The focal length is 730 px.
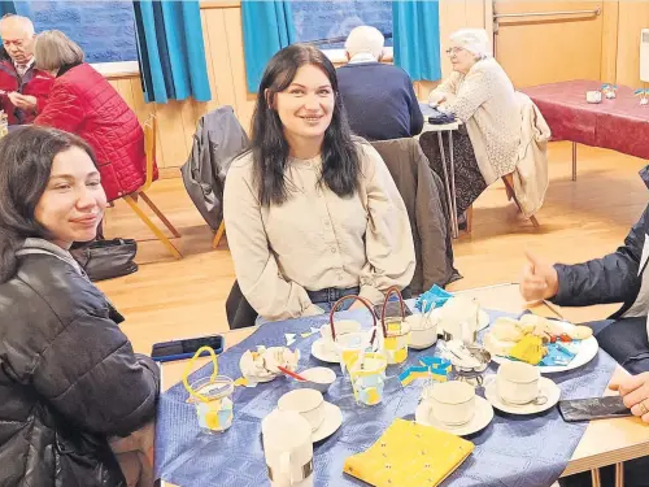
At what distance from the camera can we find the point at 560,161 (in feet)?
18.6

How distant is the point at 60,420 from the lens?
1446mm

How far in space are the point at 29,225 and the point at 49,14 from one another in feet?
16.3

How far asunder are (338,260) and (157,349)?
606 mm

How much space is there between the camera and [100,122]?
13.0 ft

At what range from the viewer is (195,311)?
3526 mm

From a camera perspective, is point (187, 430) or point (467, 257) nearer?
point (187, 430)

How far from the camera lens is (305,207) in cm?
203

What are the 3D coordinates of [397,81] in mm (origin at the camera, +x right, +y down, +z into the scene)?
(360, -795, 3573)

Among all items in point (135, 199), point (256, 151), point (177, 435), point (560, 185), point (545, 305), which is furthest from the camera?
point (560, 185)

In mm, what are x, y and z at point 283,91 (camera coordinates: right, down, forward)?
(-109, -409, 1983)

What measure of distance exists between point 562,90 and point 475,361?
12.5 ft

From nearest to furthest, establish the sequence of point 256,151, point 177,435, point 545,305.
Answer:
point 177,435 < point 545,305 < point 256,151

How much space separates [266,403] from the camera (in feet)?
4.59

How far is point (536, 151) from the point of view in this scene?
416 centimetres

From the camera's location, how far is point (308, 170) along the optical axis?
2047 millimetres

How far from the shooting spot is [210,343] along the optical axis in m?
1.66

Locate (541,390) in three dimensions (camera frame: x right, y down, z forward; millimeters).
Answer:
(400, 270, 1325)

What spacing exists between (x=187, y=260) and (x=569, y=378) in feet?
10.2

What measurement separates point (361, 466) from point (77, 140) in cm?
91

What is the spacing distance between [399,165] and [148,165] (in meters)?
2.08

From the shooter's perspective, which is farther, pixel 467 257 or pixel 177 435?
pixel 467 257

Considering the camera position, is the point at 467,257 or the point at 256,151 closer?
the point at 256,151
